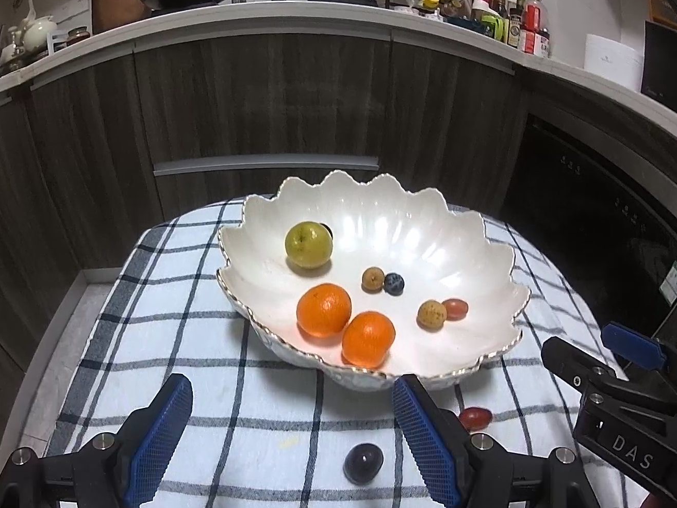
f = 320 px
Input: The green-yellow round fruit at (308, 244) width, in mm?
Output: ~47 mm
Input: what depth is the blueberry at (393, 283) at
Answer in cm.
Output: ~29.6 cm
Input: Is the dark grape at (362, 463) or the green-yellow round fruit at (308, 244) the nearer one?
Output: the dark grape
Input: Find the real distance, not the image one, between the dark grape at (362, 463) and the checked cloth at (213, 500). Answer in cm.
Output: ~10.0 cm
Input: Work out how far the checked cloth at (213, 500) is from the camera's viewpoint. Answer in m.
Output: ~0.172 m
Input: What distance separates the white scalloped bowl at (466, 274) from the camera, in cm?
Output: ~30.2 cm
